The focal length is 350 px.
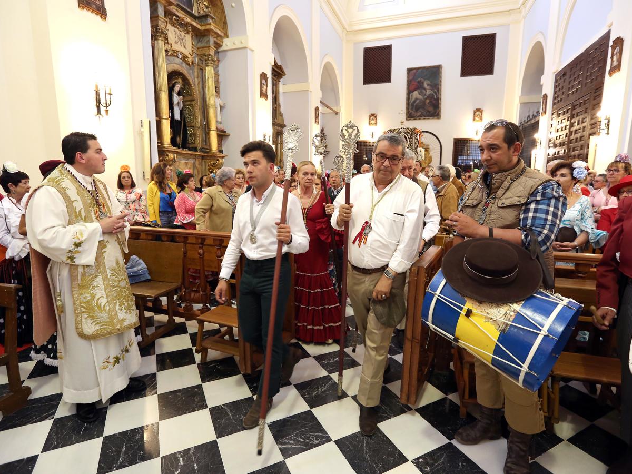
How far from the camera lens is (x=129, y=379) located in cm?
269

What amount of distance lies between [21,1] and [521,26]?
15.8m

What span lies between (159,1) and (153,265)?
642 cm

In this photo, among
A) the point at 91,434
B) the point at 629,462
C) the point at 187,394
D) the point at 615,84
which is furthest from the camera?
the point at 615,84

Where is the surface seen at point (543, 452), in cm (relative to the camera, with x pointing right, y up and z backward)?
(133, -126, -204)

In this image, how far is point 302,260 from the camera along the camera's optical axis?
133 inches

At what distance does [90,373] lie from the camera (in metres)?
2.34

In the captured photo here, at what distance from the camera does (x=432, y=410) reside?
2.44 m

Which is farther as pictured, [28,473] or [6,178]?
[6,178]

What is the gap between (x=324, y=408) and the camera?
2451 mm

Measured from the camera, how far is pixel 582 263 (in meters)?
2.48

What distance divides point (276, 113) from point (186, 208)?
26.0 feet

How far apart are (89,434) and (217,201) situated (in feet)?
8.72

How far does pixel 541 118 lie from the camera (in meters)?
10.9

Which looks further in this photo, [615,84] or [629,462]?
[615,84]

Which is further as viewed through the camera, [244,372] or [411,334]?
[244,372]

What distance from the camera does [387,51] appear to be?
15.6 meters

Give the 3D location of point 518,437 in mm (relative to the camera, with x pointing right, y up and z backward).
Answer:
(1077, -1066, -1856)

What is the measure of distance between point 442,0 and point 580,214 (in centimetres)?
1519

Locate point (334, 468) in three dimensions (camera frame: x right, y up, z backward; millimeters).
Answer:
(101, -1286, -1945)

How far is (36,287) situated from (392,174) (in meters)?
2.40

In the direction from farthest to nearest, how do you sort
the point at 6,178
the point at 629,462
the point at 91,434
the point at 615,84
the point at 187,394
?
the point at 615,84 → the point at 6,178 → the point at 187,394 → the point at 91,434 → the point at 629,462

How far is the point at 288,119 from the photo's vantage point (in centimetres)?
1315
